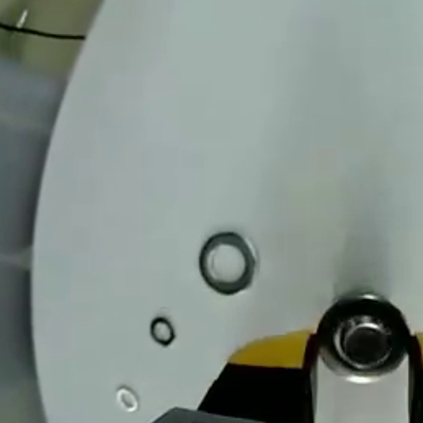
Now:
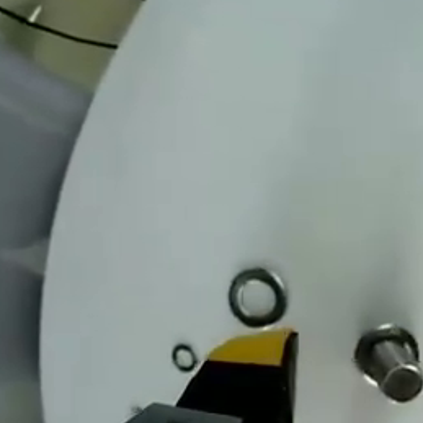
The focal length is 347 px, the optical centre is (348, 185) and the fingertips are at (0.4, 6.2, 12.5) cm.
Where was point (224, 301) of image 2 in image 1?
[196, 268]
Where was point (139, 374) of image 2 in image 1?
[126, 354]
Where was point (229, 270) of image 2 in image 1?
[200, 237]
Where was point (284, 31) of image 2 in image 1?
out of view
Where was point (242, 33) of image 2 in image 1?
[208, 3]
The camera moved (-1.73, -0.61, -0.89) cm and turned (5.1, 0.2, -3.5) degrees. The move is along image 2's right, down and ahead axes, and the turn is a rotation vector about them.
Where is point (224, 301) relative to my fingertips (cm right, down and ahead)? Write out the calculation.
In image 1: (196, 268)
Lens distortion: too large to triangulate
Estimated depth: about 18.6 cm
Right of the camera: about -7.2 cm
Down from the camera: about 6.8 cm
Offset = (right, down, depth) - fingertips = (-7.2, 6.8, 18.6) - (0.4, 6.2, 12.5) = (-7.6, 0.6, 6.1) cm
Between the fingers? no
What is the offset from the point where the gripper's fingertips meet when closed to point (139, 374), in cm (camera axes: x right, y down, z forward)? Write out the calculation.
In image 1: (126, 354)
Lens distortion: too large to triangulate
Estimated depth: about 16.9 cm
Right of the camera: about -13.5 cm
Down from the camera: about 12.2 cm
Offset = (right, down, depth) - fingertips = (-13.5, 12.2, 16.9) - (0.4, 6.2, 12.5) = (-13.9, 6.0, 4.4) cm
Between the fingers? no
